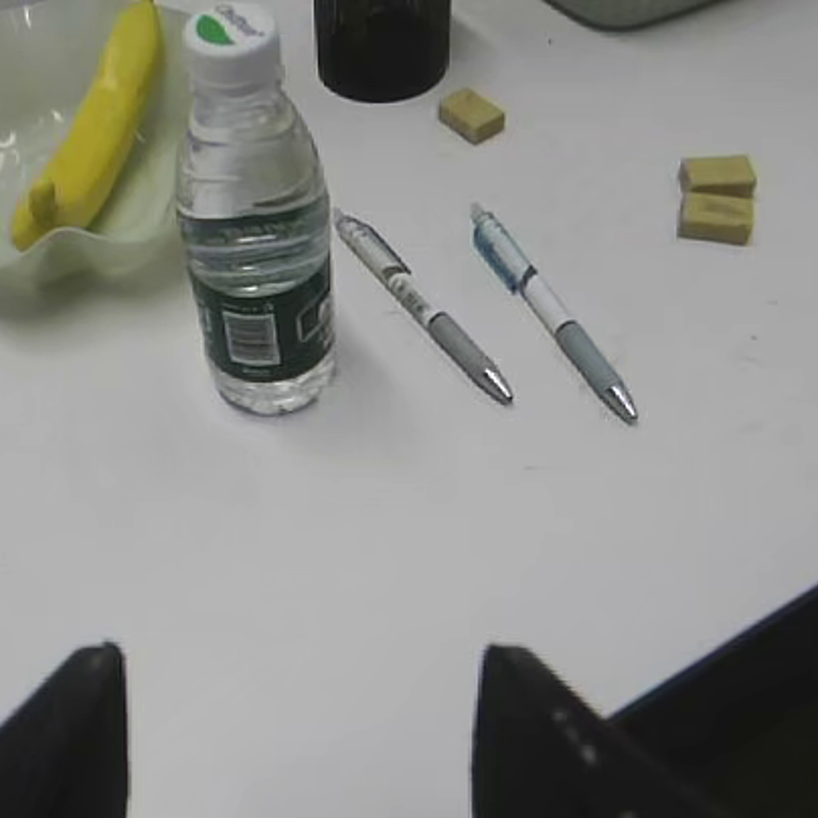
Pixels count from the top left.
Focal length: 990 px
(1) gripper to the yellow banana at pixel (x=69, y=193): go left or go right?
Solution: Left
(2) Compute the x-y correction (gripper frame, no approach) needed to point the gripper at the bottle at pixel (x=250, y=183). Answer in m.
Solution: Left: 0.013 metres, up: 0.034 metres
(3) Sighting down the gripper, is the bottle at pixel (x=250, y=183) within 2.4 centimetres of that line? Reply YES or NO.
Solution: NO
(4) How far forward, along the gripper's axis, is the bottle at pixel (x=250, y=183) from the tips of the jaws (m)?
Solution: 0.258 metres
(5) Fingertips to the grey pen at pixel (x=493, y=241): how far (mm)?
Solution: 402 millimetres
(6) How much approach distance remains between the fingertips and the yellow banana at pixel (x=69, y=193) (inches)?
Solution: 15.6 inches
